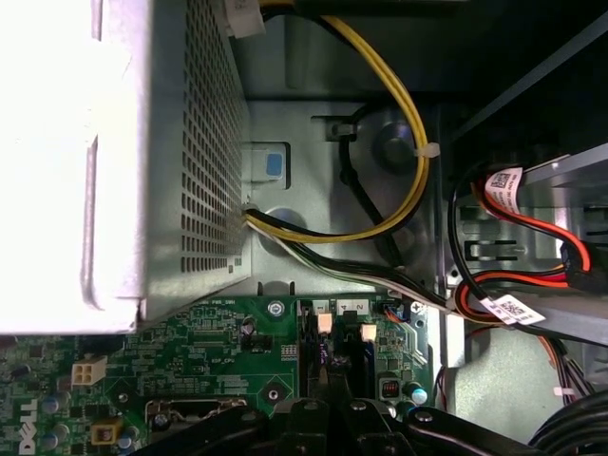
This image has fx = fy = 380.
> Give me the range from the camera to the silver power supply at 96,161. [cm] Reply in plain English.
Relative to the camera, the silver power supply at 96,161 sits at a depth of 5.4 centimetres.
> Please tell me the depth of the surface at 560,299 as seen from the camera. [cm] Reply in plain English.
The surface at 560,299 appears at a camera distance of 12.4 centimetres.
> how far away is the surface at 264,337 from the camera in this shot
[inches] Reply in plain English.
The range from the camera to the surface at 264,337 is 7.5 inches.
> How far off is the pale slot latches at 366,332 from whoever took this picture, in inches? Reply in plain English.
The pale slot latches at 366,332 is at a depth of 6.9 inches.
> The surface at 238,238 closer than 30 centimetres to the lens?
Yes.
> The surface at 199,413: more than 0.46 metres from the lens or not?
No.
